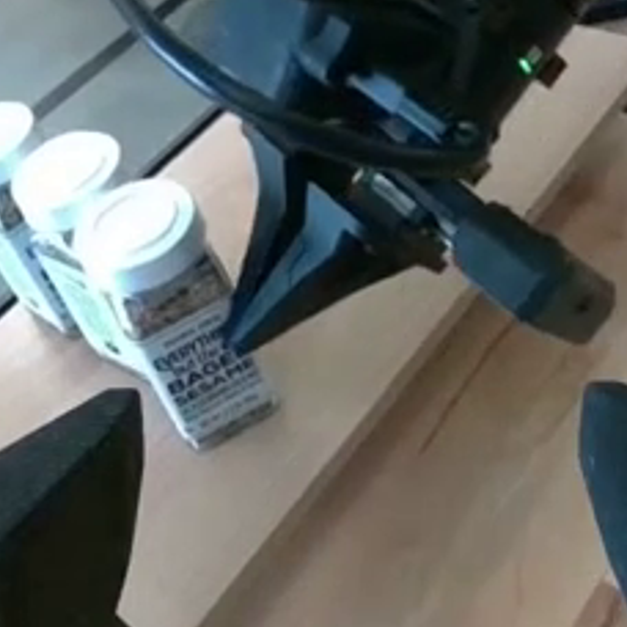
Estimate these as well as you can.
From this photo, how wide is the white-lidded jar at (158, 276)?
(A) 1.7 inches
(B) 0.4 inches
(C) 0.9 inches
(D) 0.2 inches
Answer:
(A) 1.7 inches
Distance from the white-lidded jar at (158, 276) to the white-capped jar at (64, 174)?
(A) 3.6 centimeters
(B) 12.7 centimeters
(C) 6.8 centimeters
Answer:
(C) 6.8 centimeters
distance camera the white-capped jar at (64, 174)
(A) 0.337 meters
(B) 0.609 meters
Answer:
(A) 0.337 meters
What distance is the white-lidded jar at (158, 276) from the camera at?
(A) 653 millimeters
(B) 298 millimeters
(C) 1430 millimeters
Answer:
(B) 298 millimeters
